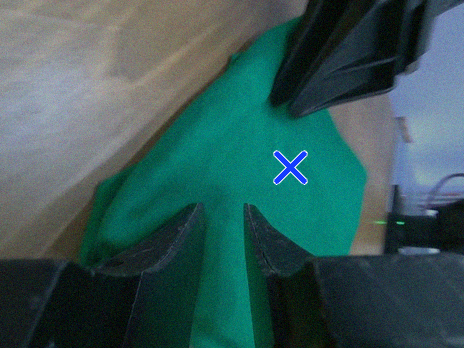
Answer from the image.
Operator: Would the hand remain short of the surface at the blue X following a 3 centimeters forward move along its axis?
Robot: Yes
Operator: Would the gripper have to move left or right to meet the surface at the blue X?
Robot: Right
